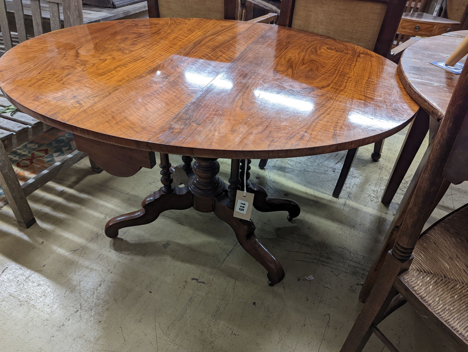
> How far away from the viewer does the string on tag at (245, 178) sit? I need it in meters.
1.25 m
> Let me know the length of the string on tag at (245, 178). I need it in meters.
0.12 m
